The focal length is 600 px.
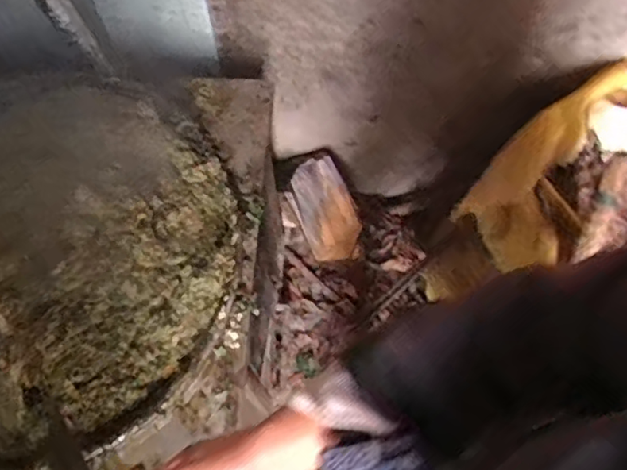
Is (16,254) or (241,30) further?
(241,30)

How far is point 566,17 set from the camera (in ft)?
3.033

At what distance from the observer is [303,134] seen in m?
1.271

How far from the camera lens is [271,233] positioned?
1.454 meters

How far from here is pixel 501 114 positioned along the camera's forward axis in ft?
3.737

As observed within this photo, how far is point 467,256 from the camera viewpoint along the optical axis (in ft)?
3.834

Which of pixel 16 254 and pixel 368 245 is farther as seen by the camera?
pixel 368 245

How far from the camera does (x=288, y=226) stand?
143.9 centimetres

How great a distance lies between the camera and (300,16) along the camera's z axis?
3.123 feet

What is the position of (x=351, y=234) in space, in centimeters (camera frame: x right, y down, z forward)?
(8.5, 0.0, 134.3)

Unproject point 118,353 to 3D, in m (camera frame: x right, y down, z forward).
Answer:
(-0.242, 0.148, 0.741)

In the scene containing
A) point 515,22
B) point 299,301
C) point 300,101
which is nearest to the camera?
point 515,22

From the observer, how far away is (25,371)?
592 mm

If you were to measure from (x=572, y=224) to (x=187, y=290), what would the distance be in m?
0.635

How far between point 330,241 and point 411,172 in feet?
0.793

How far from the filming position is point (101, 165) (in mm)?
823

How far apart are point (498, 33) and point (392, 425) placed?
770 millimetres

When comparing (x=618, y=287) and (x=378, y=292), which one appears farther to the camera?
(x=378, y=292)

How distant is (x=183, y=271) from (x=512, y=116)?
706 mm

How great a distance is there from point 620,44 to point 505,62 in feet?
0.562

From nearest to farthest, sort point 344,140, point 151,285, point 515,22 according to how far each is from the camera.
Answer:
point 151,285 < point 515,22 < point 344,140

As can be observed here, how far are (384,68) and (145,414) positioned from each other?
682mm

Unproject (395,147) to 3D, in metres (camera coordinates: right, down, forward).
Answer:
(0.174, -0.187, 1.289)
